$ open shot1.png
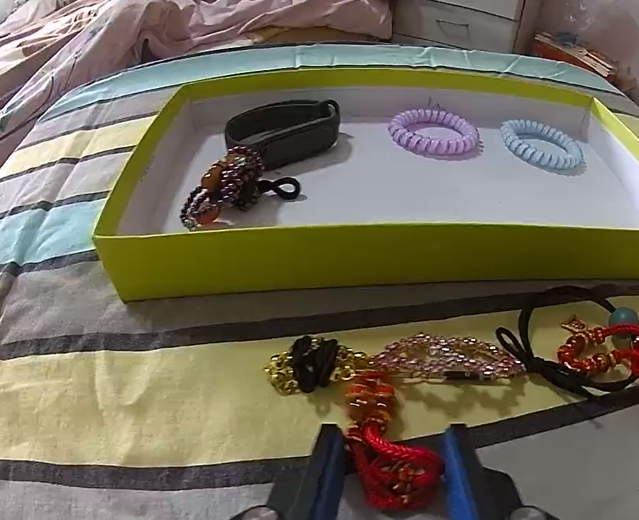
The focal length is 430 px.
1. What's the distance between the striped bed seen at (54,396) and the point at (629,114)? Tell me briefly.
Roughly 0.465 metres in a straight line.
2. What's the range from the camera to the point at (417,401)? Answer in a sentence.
It's roughly 0.130 metres from the lens.
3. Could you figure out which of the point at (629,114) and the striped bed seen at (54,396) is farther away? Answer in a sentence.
The point at (629,114) is more distant.
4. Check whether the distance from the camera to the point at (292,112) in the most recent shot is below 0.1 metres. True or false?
false
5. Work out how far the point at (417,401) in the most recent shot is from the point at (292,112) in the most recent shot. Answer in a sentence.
They're about 0.182 metres apart.
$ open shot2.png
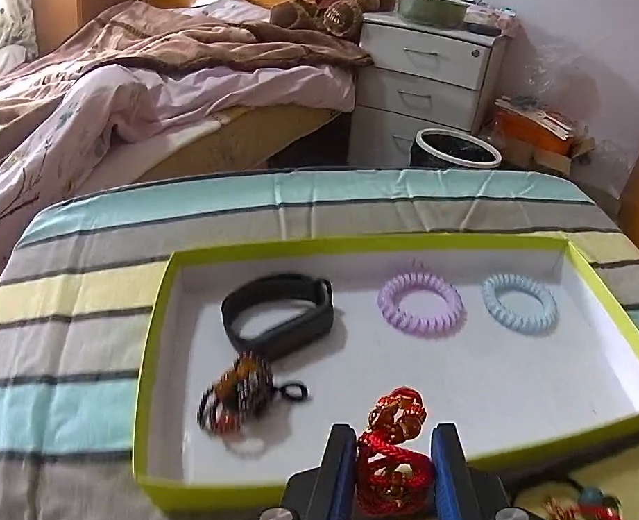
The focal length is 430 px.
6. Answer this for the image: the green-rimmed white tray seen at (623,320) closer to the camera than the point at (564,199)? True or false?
true
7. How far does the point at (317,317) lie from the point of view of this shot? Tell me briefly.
Close to 0.230 metres.
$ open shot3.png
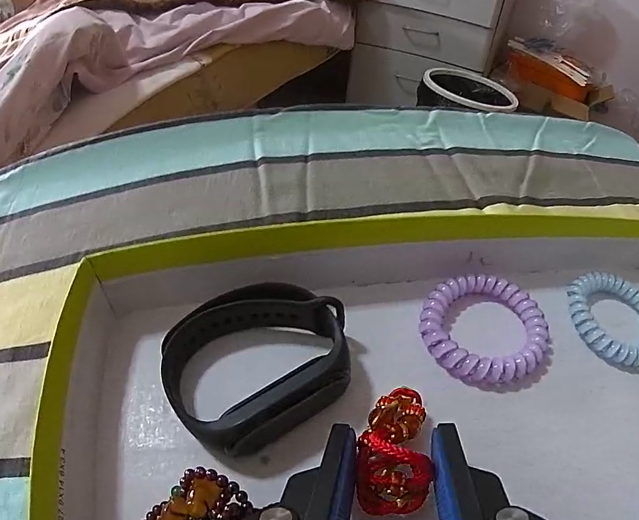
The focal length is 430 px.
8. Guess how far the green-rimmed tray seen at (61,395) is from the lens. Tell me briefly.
Maybe 0.114 metres.
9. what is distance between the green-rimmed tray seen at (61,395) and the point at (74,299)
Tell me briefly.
About 0.034 metres, straight-line.
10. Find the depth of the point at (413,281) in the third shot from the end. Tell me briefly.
Roughly 0.161 metres.
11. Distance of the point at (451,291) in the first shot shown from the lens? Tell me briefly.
Somewhere near 0.160 metres.
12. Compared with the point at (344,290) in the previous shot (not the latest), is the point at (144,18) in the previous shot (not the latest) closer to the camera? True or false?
false
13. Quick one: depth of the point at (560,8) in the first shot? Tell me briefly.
Looks like 1.154 metres.
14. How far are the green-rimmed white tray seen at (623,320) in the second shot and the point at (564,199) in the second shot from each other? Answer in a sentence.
I'd say 0.220 metres.
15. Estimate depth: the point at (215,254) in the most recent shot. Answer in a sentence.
It's about 0.154 metres away.
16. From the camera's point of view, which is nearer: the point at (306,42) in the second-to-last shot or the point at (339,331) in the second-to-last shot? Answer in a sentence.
The point at (339,331) in the second-to-last shot is nearer.
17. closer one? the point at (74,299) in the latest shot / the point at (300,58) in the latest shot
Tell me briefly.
Looks like the point at (74,299) in the latest shot.
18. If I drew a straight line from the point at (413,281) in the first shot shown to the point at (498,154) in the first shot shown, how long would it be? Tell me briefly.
Around 0.120 metres, point to point.
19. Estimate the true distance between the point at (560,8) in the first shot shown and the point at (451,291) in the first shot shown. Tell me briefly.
Looks like 1.565 metres.
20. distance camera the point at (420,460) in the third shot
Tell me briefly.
0.106 metres, roughly.
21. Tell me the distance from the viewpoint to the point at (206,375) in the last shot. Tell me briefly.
Estimated at 0.143 metres.
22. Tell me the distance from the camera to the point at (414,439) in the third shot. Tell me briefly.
About 0.126 metres from the camera.
